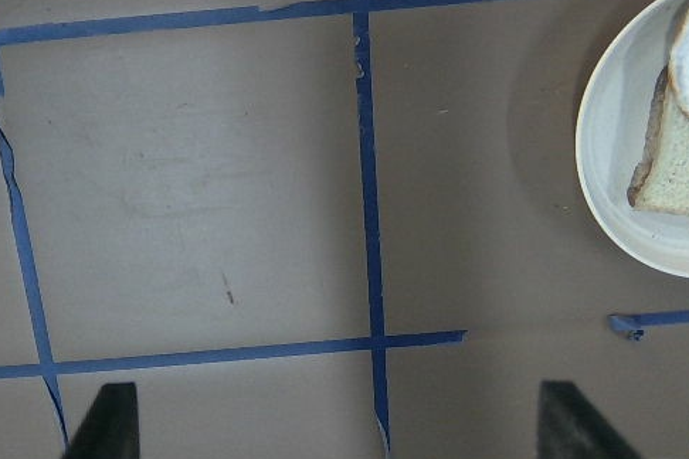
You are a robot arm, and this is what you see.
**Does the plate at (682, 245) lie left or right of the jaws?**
right

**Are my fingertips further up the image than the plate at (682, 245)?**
no

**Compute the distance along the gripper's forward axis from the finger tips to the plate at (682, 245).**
28.5 cm

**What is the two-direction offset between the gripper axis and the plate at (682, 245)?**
right by 25.7 cm, down by 3.1 cm

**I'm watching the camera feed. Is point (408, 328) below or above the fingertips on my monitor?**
above

